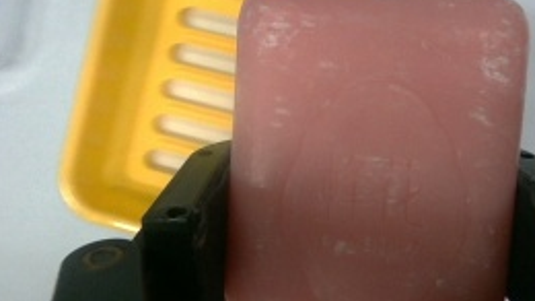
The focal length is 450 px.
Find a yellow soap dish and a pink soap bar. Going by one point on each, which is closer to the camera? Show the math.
Yellow soap dish: pixel (153, 110), depth ≈ 21.2 cm
Pink soap bar: pixel (379, 67), depth ≈ 6.7 cm
Compare the depths: 6.7 < 21.2
Answer: pink soap bar
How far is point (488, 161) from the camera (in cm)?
6.9
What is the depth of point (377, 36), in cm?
6.7
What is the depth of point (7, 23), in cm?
23.0
